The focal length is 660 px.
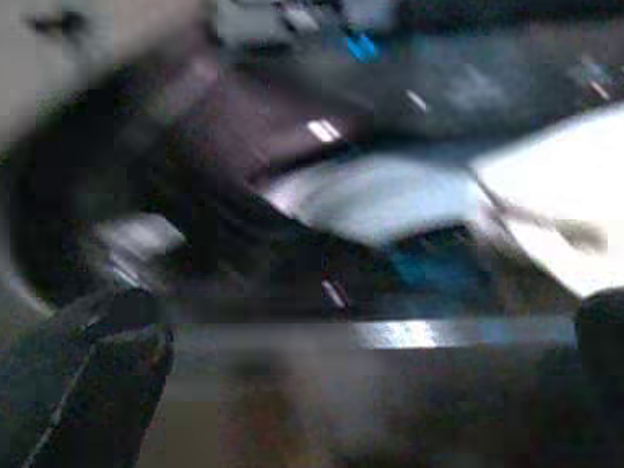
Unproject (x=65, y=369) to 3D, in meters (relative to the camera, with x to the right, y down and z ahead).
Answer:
(-0.026, 0.015, 0.071)

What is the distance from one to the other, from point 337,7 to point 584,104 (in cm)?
21.1

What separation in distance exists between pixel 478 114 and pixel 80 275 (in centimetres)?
42.1

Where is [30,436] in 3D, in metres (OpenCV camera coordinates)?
(-0.027, 0.019, 0.063)

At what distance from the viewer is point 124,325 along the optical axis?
88mm

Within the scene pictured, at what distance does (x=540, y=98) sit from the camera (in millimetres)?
532

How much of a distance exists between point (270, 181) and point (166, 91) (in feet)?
0.349

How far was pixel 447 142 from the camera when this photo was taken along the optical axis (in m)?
0.555

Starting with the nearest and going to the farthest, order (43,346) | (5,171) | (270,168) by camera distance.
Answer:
(43,346), (5,171), (270,168)

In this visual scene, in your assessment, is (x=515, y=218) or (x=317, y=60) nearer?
(x=515, y=218)

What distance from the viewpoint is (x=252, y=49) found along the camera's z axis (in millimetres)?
516

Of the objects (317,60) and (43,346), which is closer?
(43,346)

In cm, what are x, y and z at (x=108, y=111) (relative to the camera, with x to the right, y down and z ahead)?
(-9.6, -5.8, 31.6)

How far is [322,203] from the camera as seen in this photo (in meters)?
0.506

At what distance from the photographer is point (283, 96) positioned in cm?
50.2

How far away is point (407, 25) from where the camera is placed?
0.524 m

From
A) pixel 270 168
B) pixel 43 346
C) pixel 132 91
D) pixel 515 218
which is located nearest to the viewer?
pixel 43 346

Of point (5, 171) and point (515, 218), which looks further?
point (5, 171)

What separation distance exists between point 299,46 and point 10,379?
1.601 ft

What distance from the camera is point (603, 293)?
0.323 feet

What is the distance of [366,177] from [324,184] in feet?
0.143

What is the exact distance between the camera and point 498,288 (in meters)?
0.167

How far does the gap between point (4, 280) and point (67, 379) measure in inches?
5.19
